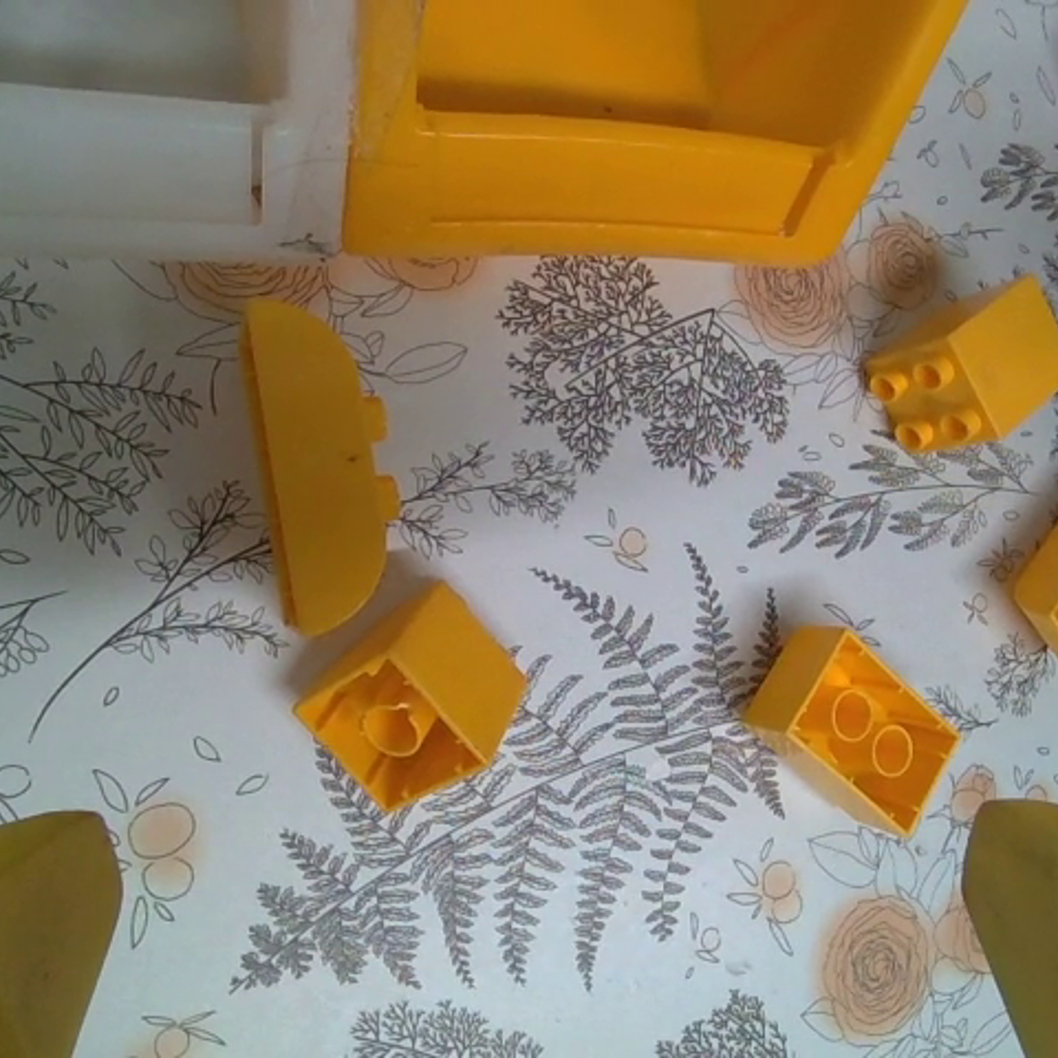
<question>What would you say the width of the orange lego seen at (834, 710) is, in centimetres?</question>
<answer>3.5 centimetres.</answer>
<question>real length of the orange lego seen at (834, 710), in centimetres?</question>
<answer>5.1 centimetres.</answer>
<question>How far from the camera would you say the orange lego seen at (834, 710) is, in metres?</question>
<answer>0.213 metres.</answer>
